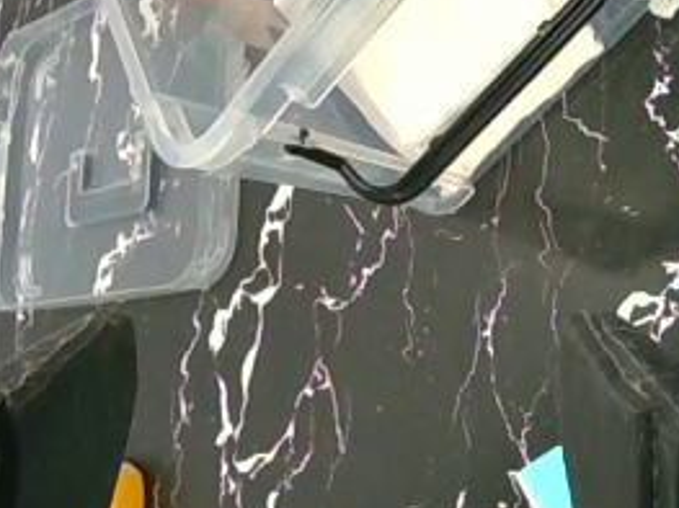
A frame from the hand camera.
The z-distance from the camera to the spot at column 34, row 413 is 108 millimetres.
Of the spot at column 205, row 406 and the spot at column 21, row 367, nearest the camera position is the spot at column 21, row 367.
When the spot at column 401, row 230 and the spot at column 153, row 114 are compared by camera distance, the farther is the spot at column 401, row 230.
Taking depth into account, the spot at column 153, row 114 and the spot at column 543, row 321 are 148 millimetres apart.
